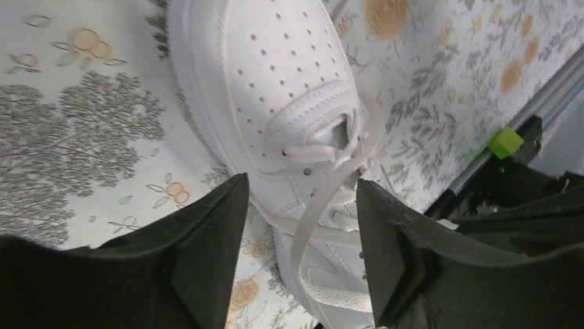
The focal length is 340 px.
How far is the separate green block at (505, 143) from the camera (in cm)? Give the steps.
Physical size ≈ 3.5 cm
Edges: (495, 154), (516, 133)
Size in pixels = √((516 - 495)² + (154 - 133)²) = 30 px
Depth = focal length · physical size / size in pixels = 340 · 3.5 / 30 = 39.7 cm
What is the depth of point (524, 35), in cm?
36.6
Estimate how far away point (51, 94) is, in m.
0.16
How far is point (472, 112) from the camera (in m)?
0.37
